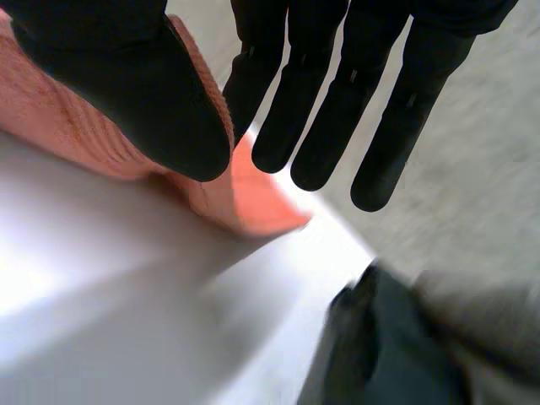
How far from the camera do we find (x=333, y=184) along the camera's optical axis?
570 mm

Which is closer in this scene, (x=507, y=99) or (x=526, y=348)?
(x=526, y=348)

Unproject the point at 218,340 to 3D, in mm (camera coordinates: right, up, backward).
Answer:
(-30, -86, -201)

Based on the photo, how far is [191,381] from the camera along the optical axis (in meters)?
0.17

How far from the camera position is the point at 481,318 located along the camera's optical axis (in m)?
0.16

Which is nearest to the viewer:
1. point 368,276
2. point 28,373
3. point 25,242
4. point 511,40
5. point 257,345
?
point 28,373

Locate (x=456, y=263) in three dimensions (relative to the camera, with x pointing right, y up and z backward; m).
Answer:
(0.289, -0.098, -0.505)

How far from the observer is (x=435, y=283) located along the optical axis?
217 millimetres

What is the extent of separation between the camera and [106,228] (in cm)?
20.1

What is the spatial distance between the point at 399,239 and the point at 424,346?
0.40m

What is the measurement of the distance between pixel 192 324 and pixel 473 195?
18.06 inches

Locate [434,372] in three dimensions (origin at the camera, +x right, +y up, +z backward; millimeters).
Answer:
(74, -77, -147)

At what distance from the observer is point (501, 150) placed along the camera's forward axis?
1.522 feet

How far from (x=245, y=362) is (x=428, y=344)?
0.10 metres

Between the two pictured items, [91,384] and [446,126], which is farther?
[446,126]

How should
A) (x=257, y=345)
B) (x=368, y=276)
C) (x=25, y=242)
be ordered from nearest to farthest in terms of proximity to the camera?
(x=25, y=242) < (x=257, y=345) < (x=368, y=276)

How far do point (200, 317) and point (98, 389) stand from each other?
7.3 cm

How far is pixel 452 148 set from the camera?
1.605ft

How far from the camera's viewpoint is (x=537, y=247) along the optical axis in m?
0.46

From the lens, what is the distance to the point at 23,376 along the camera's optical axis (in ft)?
0.41

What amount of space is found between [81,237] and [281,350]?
0.15 m

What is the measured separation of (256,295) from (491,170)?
1.345 ft

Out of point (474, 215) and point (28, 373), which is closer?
point (28, 373)
